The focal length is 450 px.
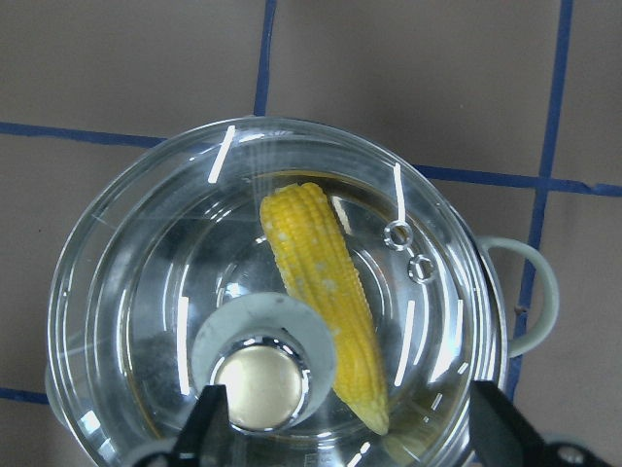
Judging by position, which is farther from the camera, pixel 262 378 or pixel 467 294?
pixel 467 294

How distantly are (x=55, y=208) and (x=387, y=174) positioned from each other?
304 mm

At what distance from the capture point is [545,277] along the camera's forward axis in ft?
0.910

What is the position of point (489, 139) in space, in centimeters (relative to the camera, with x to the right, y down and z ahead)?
(14.4, -7.7, 37.0)

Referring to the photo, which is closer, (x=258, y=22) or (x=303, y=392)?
(x=303, y=392)

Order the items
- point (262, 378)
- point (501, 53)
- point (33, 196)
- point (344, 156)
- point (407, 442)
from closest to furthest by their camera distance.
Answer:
point (262, 378) → point (344, 156) → point (407, 442) → point (501, 53) → point (33, 196)

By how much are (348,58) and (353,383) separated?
25.4 centimetres

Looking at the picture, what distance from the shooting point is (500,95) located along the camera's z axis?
0.368 meters

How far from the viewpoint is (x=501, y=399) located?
0.132 meters

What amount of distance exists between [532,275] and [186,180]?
11.30 inches

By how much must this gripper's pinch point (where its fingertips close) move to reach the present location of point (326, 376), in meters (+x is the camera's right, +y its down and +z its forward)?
(-0.006, 0.010, 0.055)

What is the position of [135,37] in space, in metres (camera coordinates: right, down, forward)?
(-0.150, -0.166, 0.381)

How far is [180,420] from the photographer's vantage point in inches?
11.77

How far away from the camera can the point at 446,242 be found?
10.06 inches

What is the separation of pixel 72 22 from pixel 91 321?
27.2cm

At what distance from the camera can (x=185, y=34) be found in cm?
37.9

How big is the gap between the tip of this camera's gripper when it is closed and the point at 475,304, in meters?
0.123

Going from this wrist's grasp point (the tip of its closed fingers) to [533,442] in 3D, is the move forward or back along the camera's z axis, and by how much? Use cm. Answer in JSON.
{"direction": "back", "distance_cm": 4.9}

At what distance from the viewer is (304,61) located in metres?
0.375

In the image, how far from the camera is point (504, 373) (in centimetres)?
25.0

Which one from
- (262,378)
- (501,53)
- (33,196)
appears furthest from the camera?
(33,196)

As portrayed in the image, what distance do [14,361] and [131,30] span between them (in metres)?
0.311

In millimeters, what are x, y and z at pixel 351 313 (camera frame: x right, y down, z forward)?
(25, 52, 293)

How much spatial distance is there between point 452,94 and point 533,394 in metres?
0.260

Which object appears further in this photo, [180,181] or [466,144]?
[466,144]

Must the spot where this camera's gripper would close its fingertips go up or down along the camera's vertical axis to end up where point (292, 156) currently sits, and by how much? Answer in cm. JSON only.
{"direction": "up", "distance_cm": 10.2}

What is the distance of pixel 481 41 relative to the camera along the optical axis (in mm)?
366
